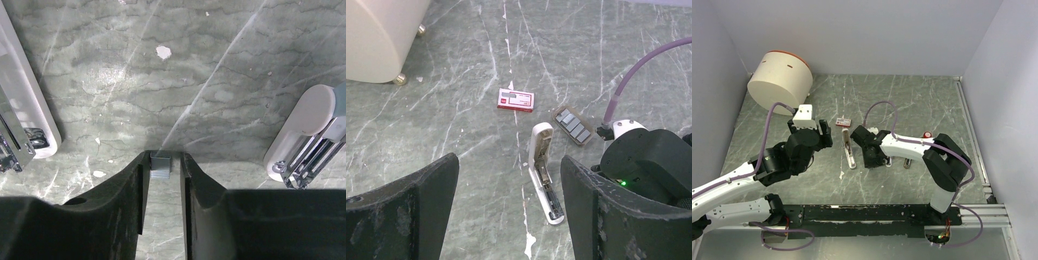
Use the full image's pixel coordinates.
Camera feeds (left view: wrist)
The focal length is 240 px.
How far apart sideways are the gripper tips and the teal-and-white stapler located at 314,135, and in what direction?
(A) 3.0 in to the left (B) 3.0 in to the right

(B) 3.0 in to the right

